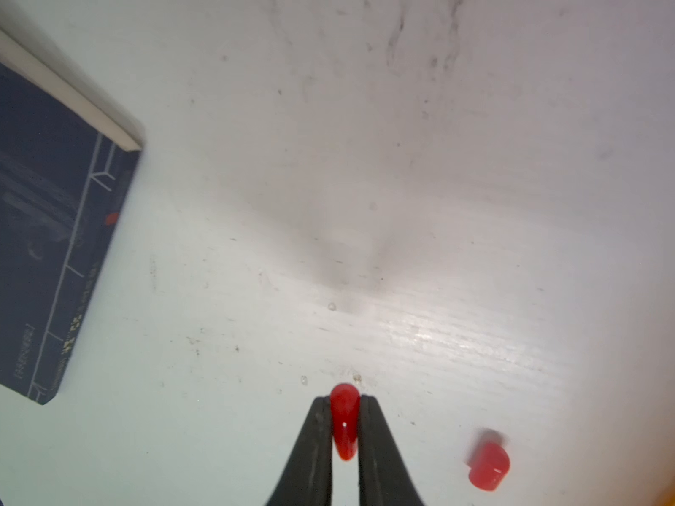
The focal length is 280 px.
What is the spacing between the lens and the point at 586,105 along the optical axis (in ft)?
0.261

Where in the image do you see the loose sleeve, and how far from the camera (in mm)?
[488,464], 129 mm

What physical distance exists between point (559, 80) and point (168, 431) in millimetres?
252

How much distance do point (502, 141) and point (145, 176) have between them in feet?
0.444

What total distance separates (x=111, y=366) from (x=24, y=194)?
0.322 feet

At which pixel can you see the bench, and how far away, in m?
(429, 197), 0.099 m

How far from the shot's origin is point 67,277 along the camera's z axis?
0.139m

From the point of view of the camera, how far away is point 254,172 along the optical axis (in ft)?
0.359

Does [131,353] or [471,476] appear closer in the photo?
[471,476]

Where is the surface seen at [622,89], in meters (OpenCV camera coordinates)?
(0.081, -0.043, 0.077)

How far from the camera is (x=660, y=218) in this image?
86 mm

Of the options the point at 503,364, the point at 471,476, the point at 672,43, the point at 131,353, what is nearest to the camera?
the point at 672,43

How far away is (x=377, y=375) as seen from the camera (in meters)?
0.133

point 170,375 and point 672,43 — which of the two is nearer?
point 672,43

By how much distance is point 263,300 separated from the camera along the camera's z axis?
131mm

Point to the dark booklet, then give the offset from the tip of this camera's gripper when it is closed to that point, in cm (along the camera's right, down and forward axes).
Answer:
(13,220), offset (-14.4, -6.3, 3.3)

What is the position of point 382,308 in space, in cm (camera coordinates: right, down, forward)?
(1.9, 2.2, 12.0)

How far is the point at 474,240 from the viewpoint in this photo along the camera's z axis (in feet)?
0.331

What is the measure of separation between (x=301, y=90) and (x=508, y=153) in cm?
7.1

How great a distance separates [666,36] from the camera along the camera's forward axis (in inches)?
2.79
